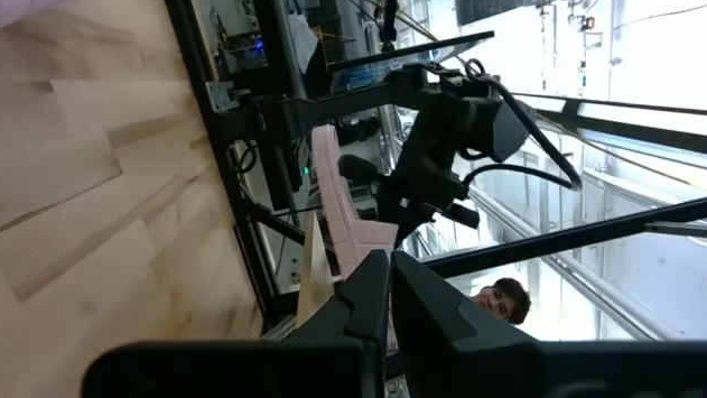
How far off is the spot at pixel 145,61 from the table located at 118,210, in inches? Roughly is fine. 9 inches
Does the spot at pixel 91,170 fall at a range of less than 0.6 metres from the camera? yes
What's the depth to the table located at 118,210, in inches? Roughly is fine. 13 inches
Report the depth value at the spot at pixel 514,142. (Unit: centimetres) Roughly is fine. 38 centimetres
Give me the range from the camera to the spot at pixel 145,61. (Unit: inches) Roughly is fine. 18 inches
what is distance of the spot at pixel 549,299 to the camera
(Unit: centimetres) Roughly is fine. 343 centimetres
